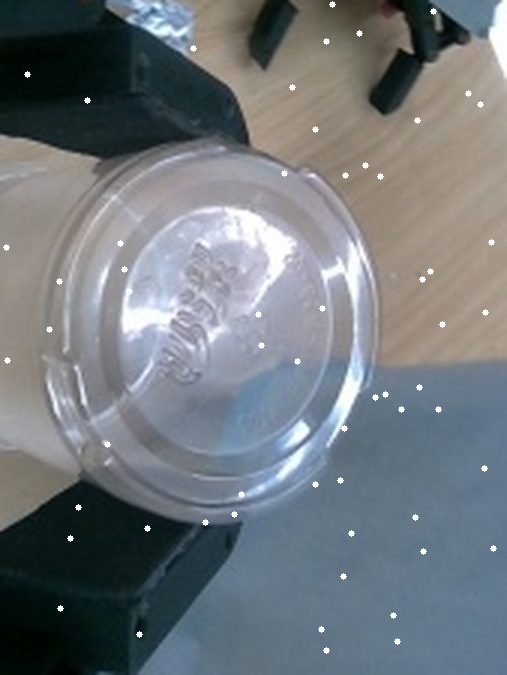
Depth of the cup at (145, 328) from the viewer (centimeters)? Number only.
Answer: 8.2
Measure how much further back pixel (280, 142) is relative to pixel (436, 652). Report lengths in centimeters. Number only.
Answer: 25.2
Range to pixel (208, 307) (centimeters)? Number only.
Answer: 8.7
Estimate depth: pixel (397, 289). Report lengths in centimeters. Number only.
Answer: 43.8
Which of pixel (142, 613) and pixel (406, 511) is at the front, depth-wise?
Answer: pixel (142, 613)
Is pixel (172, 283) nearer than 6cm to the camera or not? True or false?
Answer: false
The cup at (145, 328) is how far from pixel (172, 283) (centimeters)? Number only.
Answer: 0.7
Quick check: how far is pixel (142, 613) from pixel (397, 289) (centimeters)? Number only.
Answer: 38.1
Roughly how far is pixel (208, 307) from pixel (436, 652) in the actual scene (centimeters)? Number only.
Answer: 9.0
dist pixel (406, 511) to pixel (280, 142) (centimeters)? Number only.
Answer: 27.9
